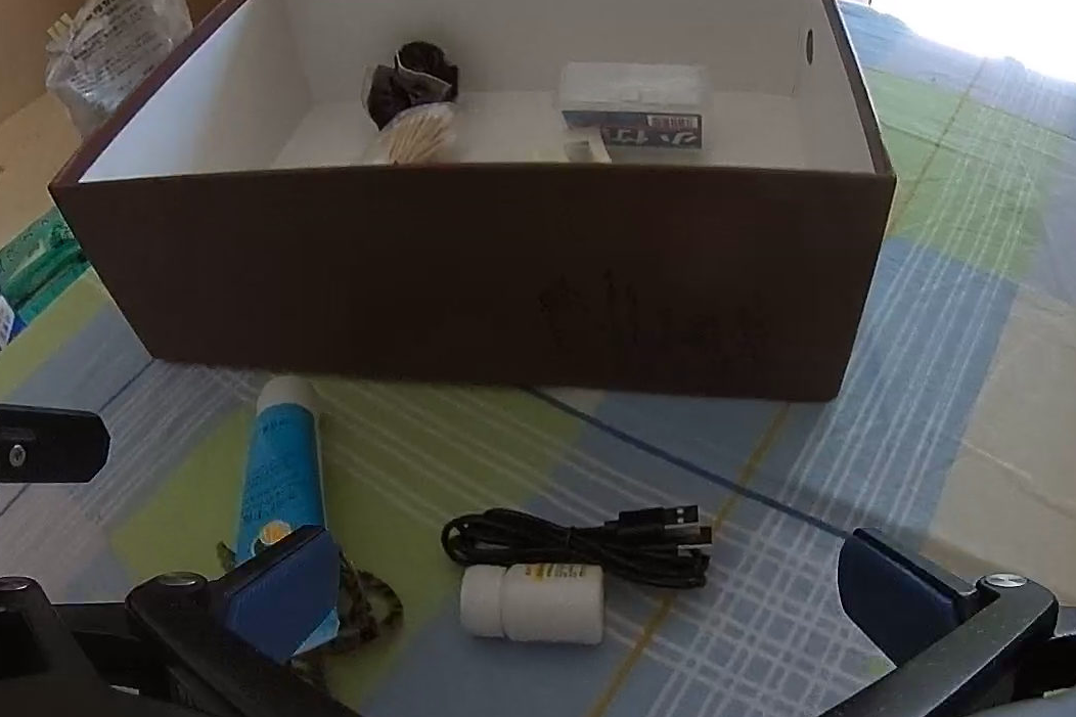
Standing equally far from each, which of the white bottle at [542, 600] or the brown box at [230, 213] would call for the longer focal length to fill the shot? the white bottle
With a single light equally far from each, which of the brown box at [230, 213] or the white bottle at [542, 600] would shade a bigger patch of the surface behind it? the brown box
